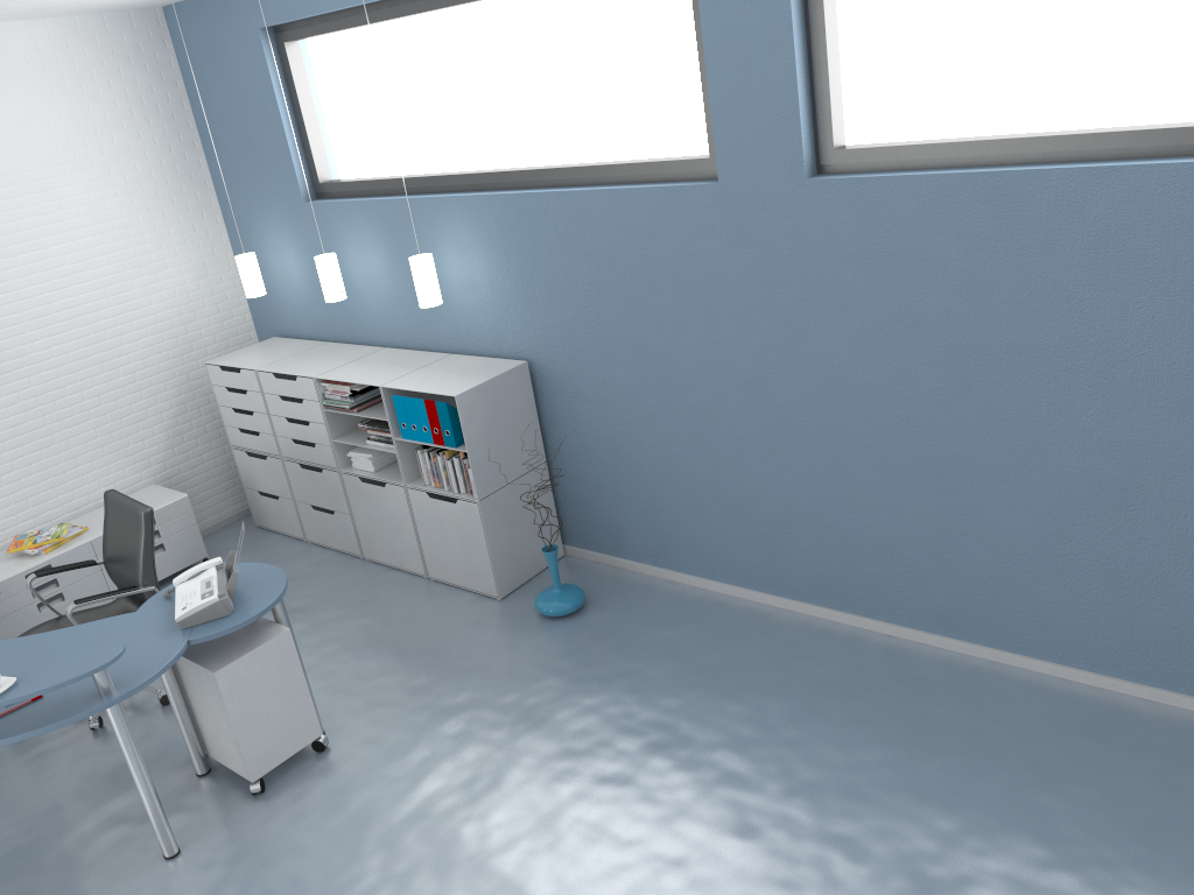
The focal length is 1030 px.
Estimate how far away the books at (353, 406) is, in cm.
577.5
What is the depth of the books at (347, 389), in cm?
573.3
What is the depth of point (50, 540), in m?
5.83
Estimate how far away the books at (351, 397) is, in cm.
575.0
